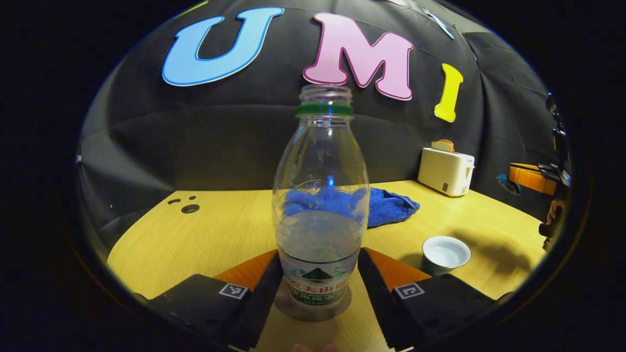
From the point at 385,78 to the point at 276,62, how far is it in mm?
297

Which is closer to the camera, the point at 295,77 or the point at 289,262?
the point at 289,262

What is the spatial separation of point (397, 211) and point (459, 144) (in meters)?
0.642

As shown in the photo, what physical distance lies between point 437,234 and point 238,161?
505mm

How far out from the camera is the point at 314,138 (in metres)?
0.085

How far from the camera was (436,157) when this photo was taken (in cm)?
48.0

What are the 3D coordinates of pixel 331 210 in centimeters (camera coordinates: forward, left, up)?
(8.5, -1.0, -2.0)

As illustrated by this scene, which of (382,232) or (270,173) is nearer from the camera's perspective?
(382,232)

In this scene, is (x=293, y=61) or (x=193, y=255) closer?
(x=193, y=255)

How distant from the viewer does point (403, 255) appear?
0.682ft

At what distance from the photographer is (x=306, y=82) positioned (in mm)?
336

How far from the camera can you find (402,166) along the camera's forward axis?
0.554 m

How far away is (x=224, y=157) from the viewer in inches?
15.40

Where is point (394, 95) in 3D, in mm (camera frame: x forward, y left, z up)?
(392, -232, 267)

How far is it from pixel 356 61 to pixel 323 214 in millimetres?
442

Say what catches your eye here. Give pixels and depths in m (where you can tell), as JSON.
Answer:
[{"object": "water bottle", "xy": [320, 203]}, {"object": "teacup", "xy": [445, 253], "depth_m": 0.150}]

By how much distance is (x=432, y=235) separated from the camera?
245 millimetres

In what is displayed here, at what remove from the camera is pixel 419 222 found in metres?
0.298
